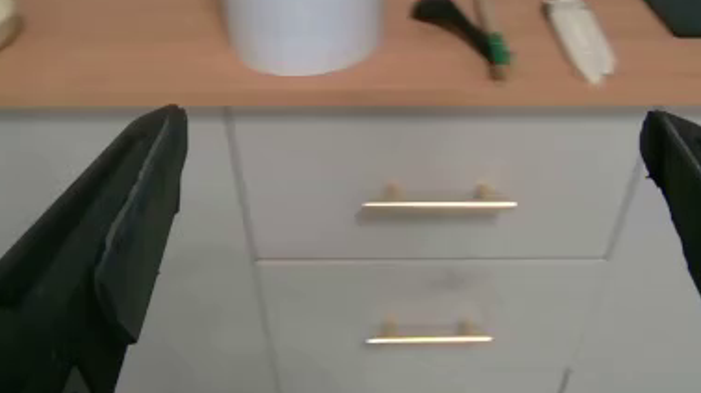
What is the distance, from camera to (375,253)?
2.034ft

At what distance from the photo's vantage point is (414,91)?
1.550 ft

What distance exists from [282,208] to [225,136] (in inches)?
3.84

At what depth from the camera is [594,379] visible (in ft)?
2.550

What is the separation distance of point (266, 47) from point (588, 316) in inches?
18.61

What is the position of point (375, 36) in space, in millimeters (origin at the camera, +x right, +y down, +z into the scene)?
(21, -138, 508)

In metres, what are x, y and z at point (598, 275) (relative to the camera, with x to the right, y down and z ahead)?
(0.262, 0.083, 0.637)

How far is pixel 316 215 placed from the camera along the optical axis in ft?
1.921

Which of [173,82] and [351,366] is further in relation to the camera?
[351,366]

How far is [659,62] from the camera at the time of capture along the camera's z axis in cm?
50.2

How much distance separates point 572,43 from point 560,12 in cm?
5.6

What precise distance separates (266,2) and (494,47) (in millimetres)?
189

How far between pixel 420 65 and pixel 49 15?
0.368m

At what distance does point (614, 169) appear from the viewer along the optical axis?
53.2 centimetres

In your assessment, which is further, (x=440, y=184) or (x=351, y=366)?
(x=351, y=366)

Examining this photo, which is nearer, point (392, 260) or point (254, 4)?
point (254, 4)

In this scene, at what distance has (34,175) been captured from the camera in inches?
22.15

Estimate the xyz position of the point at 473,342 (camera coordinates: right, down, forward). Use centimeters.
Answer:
(14.1, 16.5, 70.2)

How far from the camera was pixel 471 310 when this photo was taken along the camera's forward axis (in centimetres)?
68.5

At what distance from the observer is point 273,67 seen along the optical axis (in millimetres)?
483

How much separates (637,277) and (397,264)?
256 mm
